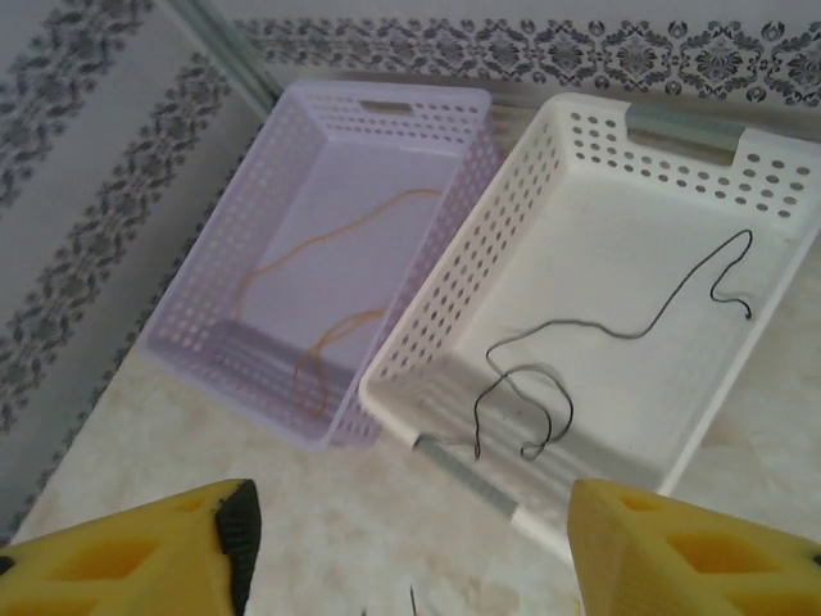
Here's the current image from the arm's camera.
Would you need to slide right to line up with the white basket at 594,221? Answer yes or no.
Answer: Yes
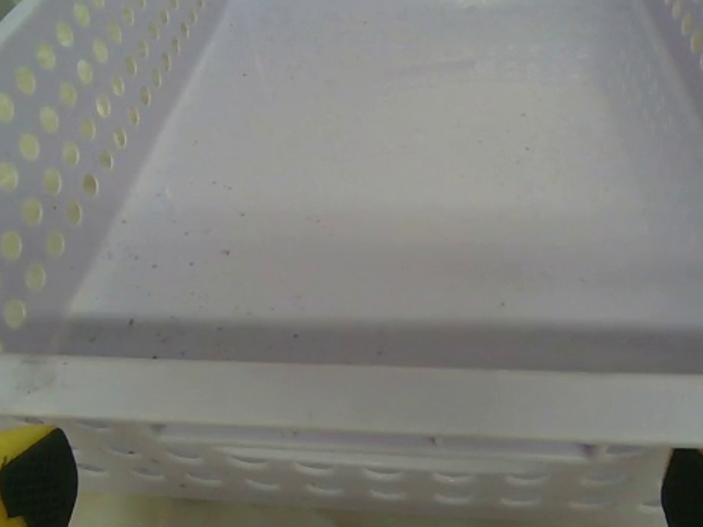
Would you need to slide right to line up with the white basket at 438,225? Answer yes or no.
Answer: Yes
